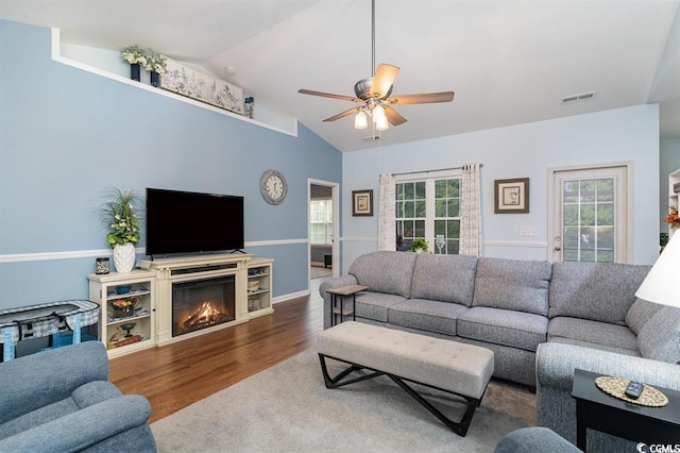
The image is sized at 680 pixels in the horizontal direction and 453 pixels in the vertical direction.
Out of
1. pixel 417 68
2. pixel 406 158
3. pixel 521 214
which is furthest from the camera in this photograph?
pixel 406 158

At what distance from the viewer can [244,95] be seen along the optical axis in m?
5.17

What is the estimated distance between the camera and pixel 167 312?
11.7 ft

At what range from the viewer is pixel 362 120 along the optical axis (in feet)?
9.16

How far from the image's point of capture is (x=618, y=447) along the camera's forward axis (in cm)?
150

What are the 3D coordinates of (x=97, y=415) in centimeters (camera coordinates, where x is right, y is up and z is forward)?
(-87, -68, 117)

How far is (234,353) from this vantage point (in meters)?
3.28

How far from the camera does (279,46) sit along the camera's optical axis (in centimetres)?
402

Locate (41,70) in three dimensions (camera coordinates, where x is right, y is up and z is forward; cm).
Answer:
(-279, 146, 306)

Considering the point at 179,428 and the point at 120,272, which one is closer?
the point at 179,428

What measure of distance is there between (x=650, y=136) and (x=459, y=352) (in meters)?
4.28

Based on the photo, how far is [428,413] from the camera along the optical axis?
7.30ft

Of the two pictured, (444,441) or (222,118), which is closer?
(444,441)

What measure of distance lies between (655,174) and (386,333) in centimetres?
423

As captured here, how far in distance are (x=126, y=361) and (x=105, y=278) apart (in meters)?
0.82

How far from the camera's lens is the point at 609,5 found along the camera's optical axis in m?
2.92

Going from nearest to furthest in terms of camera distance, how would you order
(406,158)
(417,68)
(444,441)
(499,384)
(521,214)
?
(444,441)
(499,384)
(417,68)
(521,214)
(406,158)

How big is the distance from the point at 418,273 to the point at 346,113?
1851mm

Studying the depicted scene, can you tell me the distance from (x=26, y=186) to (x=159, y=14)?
2.04 m

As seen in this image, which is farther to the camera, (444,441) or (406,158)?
(406,158)

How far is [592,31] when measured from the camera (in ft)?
10.5

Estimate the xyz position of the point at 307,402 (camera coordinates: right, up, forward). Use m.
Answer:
(-0.23, -1.27, 2.36)

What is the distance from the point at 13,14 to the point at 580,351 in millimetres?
4857
